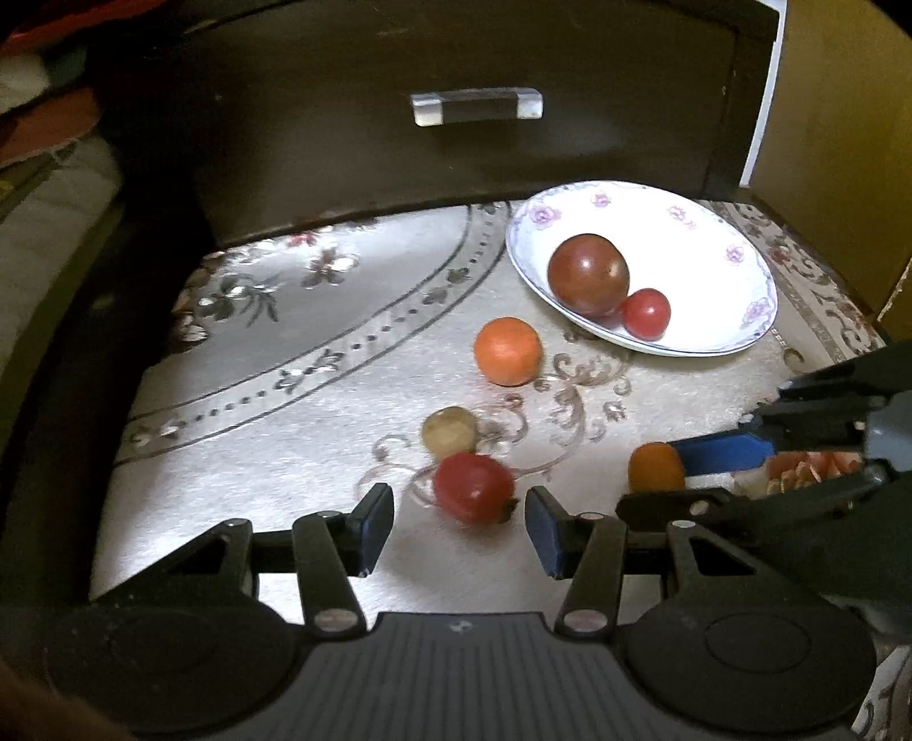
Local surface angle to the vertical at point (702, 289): 81°
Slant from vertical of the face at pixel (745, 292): 44°
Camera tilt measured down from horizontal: 50°
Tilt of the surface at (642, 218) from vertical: 58°
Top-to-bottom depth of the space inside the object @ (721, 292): 3 centimetres
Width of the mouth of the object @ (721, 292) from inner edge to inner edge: 17 centimetres
